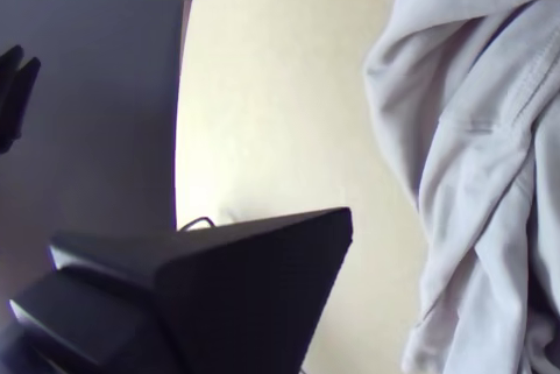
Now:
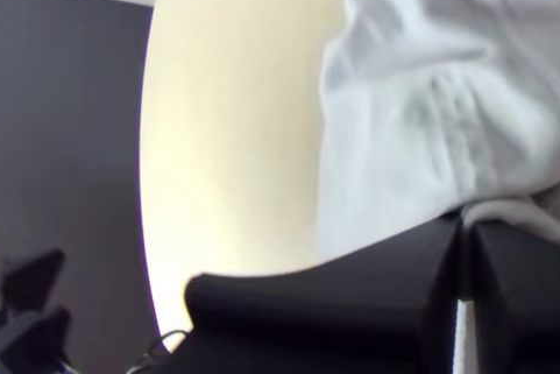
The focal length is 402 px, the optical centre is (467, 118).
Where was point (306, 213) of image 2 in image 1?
[362, 53]
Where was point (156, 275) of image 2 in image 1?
[183, 163]
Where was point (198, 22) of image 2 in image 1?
out of view
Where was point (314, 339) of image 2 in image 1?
on the gripper
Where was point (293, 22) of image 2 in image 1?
out of view
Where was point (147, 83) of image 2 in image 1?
out of view
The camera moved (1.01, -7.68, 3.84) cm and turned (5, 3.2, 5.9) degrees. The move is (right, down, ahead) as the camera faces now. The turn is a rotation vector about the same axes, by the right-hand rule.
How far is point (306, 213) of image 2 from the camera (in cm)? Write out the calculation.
In image 1: (362, 53)
Lens distortion: too large to triangulate
Depth ≈ 24.5 cm
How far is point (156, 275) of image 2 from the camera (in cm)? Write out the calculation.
In image 1: (183, 163)
Lens distortion: too large to triangulate
Depth ≈ 42.7 cm
